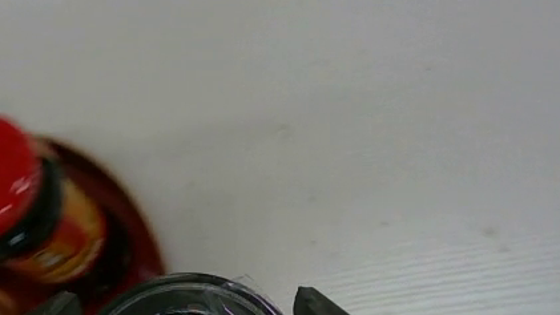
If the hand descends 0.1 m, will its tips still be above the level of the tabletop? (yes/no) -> Yes.
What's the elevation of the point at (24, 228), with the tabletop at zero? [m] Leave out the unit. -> 0.120
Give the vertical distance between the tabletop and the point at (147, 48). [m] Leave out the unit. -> 0.000
